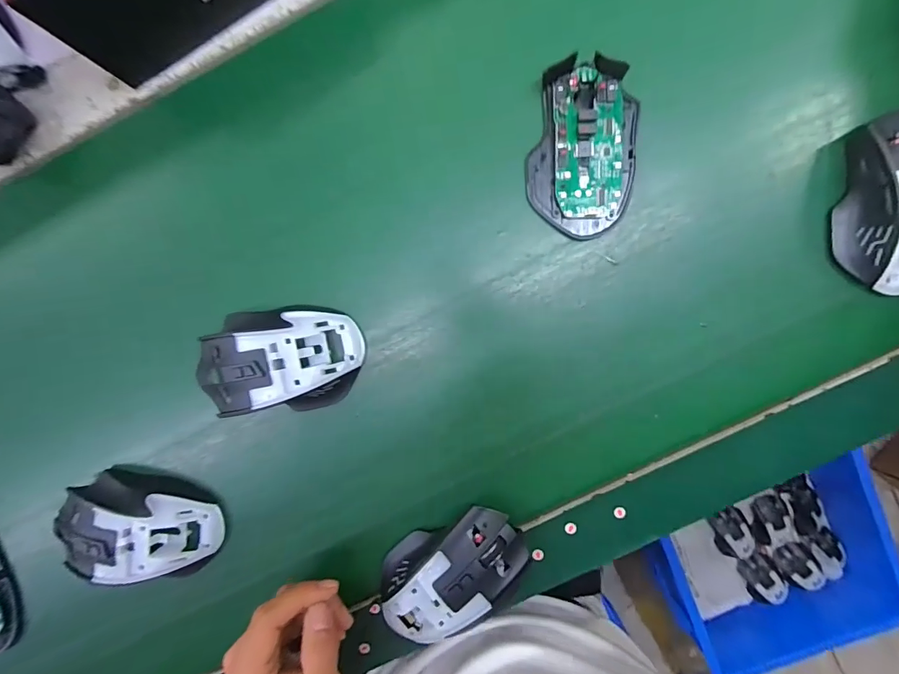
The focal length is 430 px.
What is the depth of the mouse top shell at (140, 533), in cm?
31.2
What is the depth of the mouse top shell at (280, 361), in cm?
30.6
